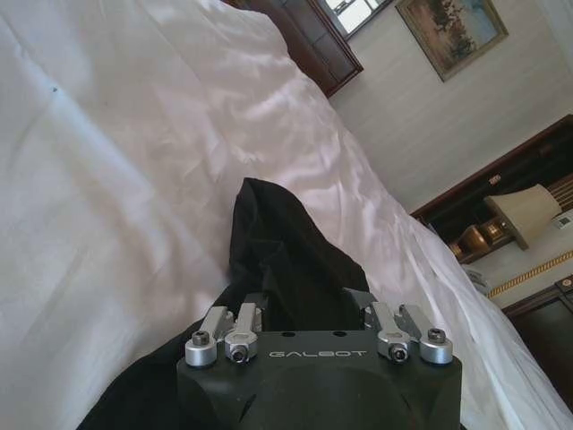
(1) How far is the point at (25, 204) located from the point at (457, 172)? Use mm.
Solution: Approximately 3863 millimeters.
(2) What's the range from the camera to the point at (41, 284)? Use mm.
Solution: It's 143 millimeters away.
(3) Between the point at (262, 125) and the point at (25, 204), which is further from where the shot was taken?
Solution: The point at (262, 125) is the farther one.
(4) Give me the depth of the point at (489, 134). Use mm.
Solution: 3355 millimeters.
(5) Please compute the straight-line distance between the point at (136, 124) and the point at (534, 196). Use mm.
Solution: Best guess: 2626 millimeters.
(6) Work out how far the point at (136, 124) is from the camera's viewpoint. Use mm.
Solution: It's roughly 254 millimeters from the lens.
